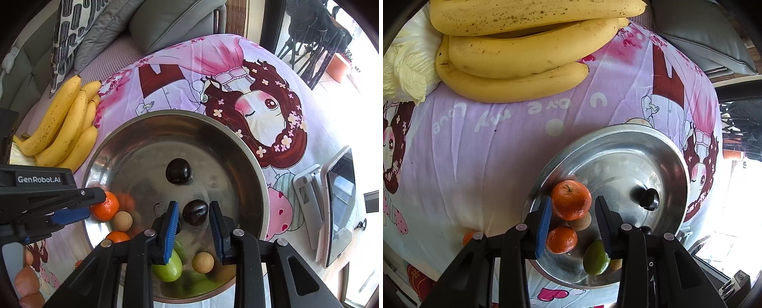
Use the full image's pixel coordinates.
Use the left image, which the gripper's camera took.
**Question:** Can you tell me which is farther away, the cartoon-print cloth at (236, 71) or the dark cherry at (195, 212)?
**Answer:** the cartoon-print cloth

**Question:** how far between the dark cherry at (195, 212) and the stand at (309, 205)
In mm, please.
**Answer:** about 152 millimeters

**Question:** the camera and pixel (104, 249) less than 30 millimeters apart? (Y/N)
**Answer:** N

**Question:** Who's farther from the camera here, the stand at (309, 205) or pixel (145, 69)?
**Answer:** pixel (145, 69)

